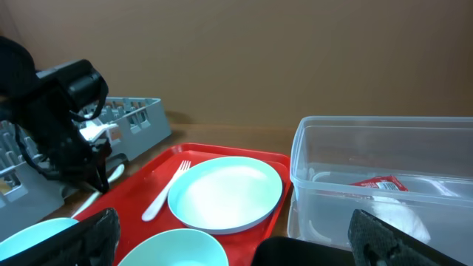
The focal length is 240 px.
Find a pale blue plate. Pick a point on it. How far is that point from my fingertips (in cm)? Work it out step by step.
Where the fingertips would meet: at (233, 220), depth ≈ 9.5 cm
Pale blue plate: at (224, 196), depth ≈ 39.2 cm
Forward = object depth − fingertip depth = 39.2 − 9.5 = 29.7 cm
Right of the fingertips ≈ -1.6 cm
Down from the fingertips ≈ 7.1 cm
Straight-line distance = √(forward² + right² + down²) = √(29.7² + (-1.6)² + 7.1²) = 30.6 cm
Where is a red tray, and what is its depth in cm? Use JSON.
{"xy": [130, 198], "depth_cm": 42.1}
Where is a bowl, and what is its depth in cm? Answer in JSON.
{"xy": [186, 247], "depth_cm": 27.7}
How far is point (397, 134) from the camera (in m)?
0.36
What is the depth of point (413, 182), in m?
0.36
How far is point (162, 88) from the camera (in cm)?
70.3
